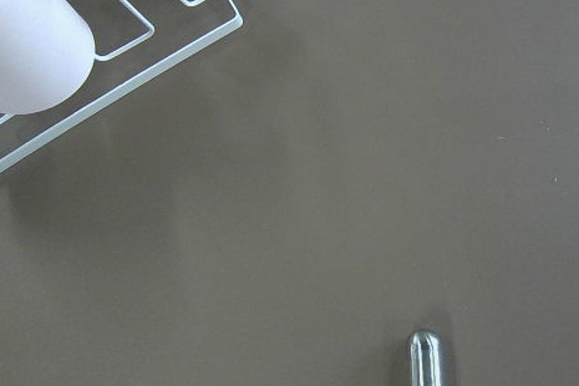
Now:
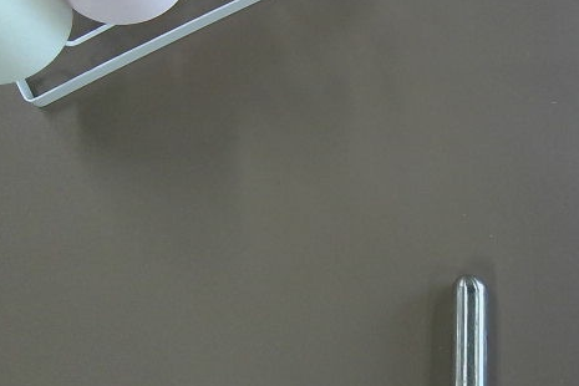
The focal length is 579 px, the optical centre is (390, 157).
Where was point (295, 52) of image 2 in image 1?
[227, 110]
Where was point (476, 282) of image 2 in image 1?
[429, 337]
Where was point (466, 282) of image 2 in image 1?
[419, 338]
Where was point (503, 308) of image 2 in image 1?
[462, 359]
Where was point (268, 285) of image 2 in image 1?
[216, 357]
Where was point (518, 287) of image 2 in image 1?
[476, 335]
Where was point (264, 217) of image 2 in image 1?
[207, 286]
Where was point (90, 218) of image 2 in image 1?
[29, 303]
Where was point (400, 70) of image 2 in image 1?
[337, 118]
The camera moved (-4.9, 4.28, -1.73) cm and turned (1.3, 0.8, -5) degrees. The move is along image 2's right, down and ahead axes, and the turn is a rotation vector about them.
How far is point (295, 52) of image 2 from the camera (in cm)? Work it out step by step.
Same point in image 1: (227, 110)
Lens distortion: small
With the camera's turn undone = (227, 110) rotated by (-1.3, -0.8, 5) degrees = (223, 109)
Disparity in x = 223 − 295 = -72 px
Pixels from centre = 223 − 390 = -167 px
Depth = (focal length × move right − pixels from centre × move ahead) / disparity = (579 × (-4.9) − (-167) × (-1.73)) / (-72) = (-2837.1 − 288.91) / (-72) = -3126.01 / (-72) = 43.4 cm
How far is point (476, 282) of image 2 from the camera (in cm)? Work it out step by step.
Same point in image 1: (429, 337)
Lens distortion: small
With the camera's turn undone = (429, 337) rotated by (-1.3, -0.8, 5) degrees = (405, 354)
Disparity in y = 354 − 282 = 72 px
Pixels from centre = 354 − 157 = 197 px
Depth = (focal length × move down − pixels from centre × move ahead) / disparity = (579 × 4.28 − 197 × (-1.73)) / 72 = (2478.12 − (-340.81)) / 72 = 2818.93 / 72 = 39.2 cm
